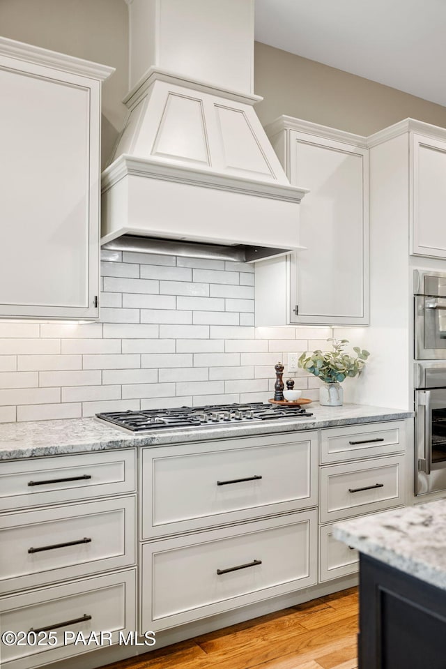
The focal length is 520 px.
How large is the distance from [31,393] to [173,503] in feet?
2.98

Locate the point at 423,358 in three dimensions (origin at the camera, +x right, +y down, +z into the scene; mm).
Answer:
(1203, 142, 3096)

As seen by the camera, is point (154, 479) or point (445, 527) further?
point (154, 479)

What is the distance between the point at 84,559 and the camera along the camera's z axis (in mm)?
2029

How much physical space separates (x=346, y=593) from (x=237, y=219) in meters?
2.06

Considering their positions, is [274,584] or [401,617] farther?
[274,584]

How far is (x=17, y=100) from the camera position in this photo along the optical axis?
2.23 m

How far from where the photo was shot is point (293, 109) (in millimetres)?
3424

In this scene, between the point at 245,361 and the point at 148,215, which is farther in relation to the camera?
the point at 245,361

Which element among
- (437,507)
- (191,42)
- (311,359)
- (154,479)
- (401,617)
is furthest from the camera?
(311,359)

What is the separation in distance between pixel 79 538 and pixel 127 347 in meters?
1.07

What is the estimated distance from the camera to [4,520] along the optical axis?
1890 millimetres

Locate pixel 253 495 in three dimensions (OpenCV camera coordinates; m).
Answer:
(0.14, 0.76, 2.44)

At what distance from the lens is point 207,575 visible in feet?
7.56

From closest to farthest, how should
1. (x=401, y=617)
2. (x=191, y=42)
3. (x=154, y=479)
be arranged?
(x=401, y=617) → (x=154, y=479) → (x=191, y=42)

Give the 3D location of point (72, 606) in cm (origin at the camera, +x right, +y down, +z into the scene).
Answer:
(-59, 105, 200)

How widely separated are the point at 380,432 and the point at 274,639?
1218mm

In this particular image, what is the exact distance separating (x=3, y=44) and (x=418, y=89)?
10.0 ft

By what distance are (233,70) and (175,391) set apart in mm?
1796

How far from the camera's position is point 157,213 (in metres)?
2.38

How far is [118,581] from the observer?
2088 millimetres

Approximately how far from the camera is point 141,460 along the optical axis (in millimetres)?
2150

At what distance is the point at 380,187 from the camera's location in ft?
10.8
